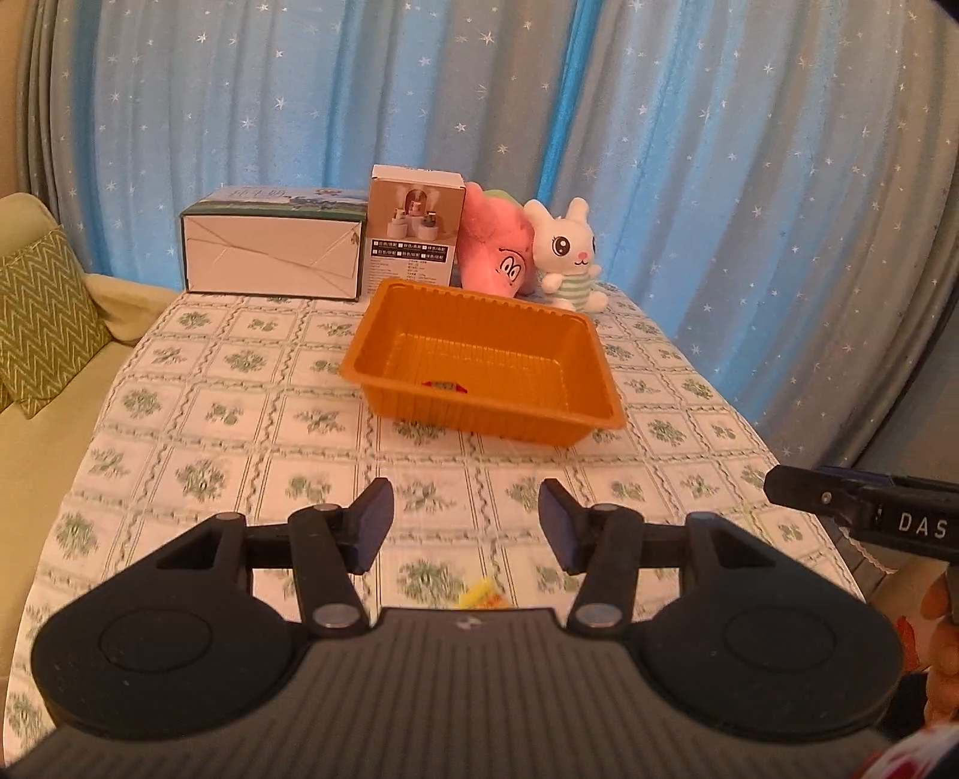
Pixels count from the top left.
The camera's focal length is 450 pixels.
In terms of the image's left and right, which way does the orange plastic tray at pixel (434, 355) go to reach the product box at pixel (277, 241)? Answer: left
For a robot that picked up the pink plush at pixel (494, 244), which way would it carry it to reach the product box at pixel (277, 241), left or right in the frame? Answer: left
Is the orange plastic tray at pixel (434, 355) wider than 0.12 m in width? True or false? Answer: true
Could you check if the white bunny plush at pixel (564, 244) is to the left or right of the product box at pixel (277, 241) in this image? Answer: right
